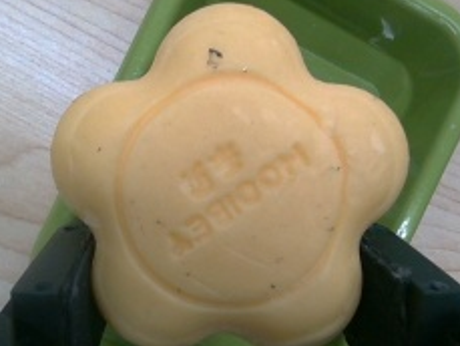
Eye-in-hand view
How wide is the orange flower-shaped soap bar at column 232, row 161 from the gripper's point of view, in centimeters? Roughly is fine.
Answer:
To grasp the orange flower-shaped soap bar at column 232, row 161, the gripper must open about 6 cm.
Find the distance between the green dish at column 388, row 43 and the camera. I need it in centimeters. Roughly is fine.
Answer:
In camera coordinates, the green dish at column 388, row 43 has a depth of 14 cm.
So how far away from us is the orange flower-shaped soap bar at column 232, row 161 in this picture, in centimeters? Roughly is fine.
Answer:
The orange flower-shaped soap bar at column 232, row 161 sits 7 cm from the camera.
